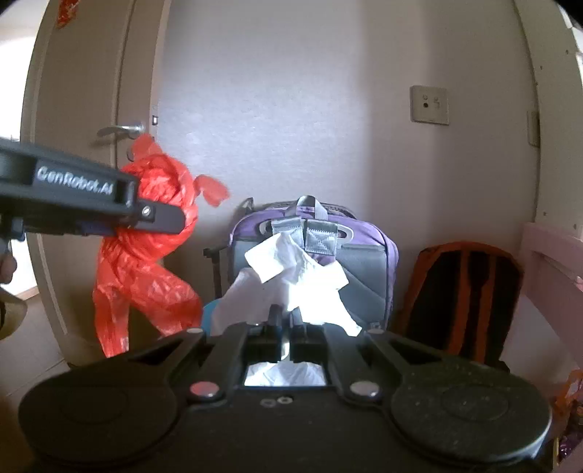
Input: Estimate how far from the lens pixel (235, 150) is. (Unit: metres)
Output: About 0.646 metres.
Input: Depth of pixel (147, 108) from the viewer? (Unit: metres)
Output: About 0.581 metres.
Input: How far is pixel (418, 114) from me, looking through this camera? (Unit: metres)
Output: About 0.475 metres.
